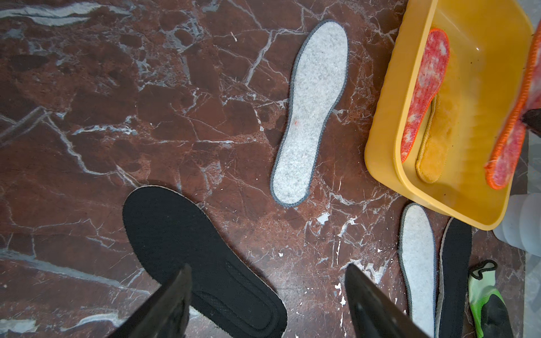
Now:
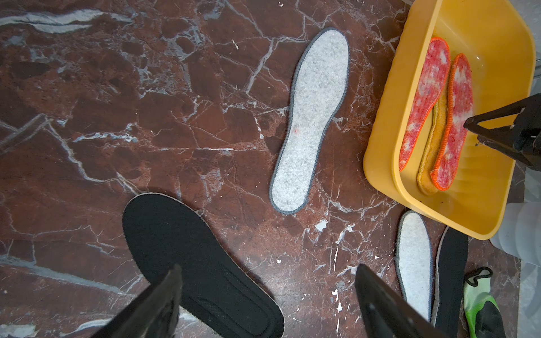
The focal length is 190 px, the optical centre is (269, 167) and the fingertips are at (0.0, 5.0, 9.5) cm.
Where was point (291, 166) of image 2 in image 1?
[291, 158]
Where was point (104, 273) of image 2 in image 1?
[105, 266]
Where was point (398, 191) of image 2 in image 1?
[400, 181]
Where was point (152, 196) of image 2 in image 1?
[152, 189]
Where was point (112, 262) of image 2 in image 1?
[113, 255]
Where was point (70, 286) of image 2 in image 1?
[70, 280]
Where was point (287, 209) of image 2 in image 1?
[288, 202]
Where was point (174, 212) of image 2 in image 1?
[175, 205]
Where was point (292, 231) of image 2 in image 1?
[293, 224]
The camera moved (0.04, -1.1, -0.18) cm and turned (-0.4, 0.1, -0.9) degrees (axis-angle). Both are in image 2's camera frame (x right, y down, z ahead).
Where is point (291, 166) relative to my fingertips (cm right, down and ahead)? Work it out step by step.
Match in image 1: (291, 158)
Lens distortion: small
With the camera's turn undone = (291, 158) rotated by (0.4, -0.1, 0.9) degrees = (291, 157)
Shift in y = 157 − 166 = -9 px, too small to triangulate
Depth ≈ 25.7 cm
Right of the camera = (x − centre x) × depth ÷ focal length = (291 − 269) × 25.7 ÷ 190 = 3.0 cm
Down from the camera = (y − centre y) × depth ÷ focal length = (166 − 167) × 25.7 ÷ 190 = -0.1 cm
Offset = (right, down, depth) − fingertips = (3.0, -0.1, 25.7) − (0.0, 5.0, 9.5) = (3.0, -5.1, 16.2) cm
Would closing now pinch that exact spot? no
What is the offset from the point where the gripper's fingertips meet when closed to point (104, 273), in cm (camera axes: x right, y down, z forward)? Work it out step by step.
Match in image 1: (105, 266)
Lens distortion: small, but non-square pixels can throw off triangulation
Depth ≈ 19.8 cm
Right of the camera ≈ -17.3 cm
Down from the camera ≈ 10.3 cm
Offset = (right, down, depth) − fingertips = (-17.3, 10.3, 19.8) − (0.0, 5.0, 9.5) = (-17.3, 5.3, 10.3) cm
Would closing now pinch that exact spot? no
